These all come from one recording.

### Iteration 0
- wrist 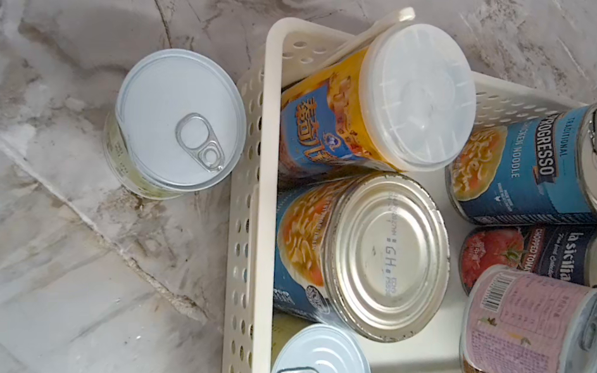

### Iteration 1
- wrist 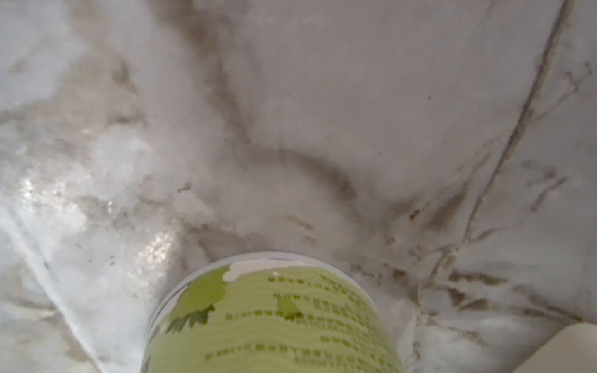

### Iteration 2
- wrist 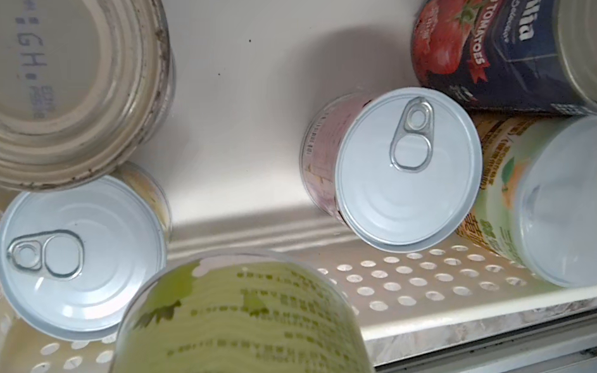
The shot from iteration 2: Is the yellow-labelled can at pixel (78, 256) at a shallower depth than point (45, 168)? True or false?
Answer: false
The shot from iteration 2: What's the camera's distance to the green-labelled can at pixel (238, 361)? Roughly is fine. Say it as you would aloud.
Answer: eighty millimetres

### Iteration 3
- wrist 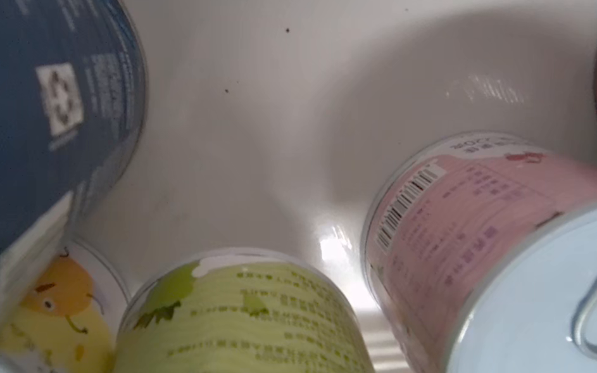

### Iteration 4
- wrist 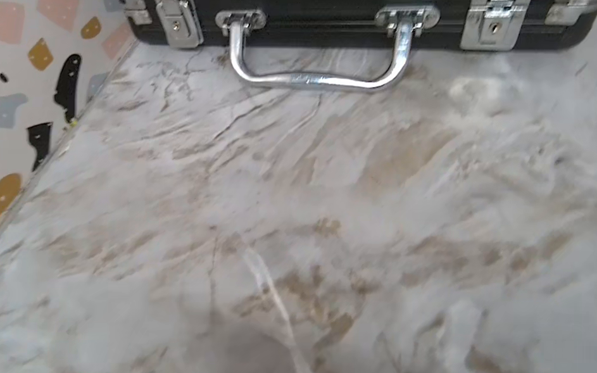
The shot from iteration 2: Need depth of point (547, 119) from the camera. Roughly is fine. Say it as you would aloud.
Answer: two hundred twelve millimetres
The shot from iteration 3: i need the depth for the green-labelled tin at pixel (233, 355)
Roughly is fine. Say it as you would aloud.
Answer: seventy-four millimetres
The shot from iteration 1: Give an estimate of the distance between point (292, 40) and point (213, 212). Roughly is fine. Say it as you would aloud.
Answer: forty-four millimetres
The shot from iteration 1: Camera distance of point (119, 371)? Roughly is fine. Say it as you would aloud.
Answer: one hundred twenty-five millimetres
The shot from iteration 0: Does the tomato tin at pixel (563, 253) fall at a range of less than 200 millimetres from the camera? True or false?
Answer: false
